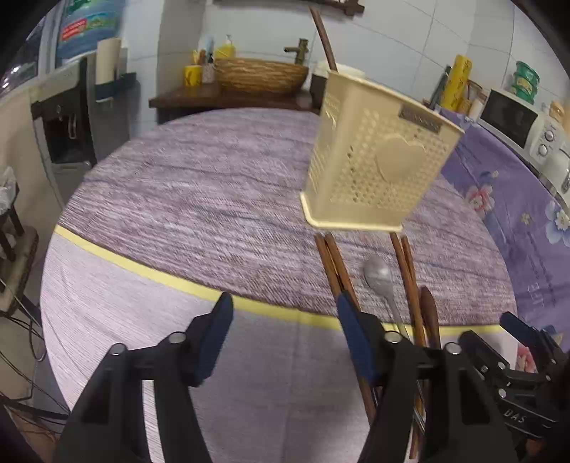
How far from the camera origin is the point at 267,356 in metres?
0.14

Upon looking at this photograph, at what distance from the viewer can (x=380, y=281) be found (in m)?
0.20

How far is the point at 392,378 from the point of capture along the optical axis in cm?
5.2

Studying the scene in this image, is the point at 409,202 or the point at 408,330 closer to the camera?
the point at 408,330

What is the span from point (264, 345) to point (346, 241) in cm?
13.7

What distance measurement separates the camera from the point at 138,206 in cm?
20.5

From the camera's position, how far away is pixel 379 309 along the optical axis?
0.17 metres

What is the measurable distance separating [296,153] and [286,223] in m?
0.18

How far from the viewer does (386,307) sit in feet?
0.58

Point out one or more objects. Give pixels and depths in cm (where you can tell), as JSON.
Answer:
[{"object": "basin table", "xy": [260, 74], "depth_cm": 57.6}, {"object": "cream perforated utensil holder", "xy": [378, 166], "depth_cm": 18.0}, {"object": "water dispenser", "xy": [71, 118]}, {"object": "brown chopstick", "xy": [322, 39]}]

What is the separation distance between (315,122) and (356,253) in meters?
0.42

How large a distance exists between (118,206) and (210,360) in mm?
224

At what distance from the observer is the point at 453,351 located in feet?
0.18

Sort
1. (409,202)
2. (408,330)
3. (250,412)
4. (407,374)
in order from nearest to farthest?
(407,374) < (250,412) < (408,330) < (409,202)

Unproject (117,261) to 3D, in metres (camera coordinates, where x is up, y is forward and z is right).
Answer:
(-0.021, 0.156, -0.154)

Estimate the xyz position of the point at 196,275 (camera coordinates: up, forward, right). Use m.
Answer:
(-0.030, 0.168, -0.073)

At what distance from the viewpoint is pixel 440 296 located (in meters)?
0.20

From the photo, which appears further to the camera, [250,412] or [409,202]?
[409,202]
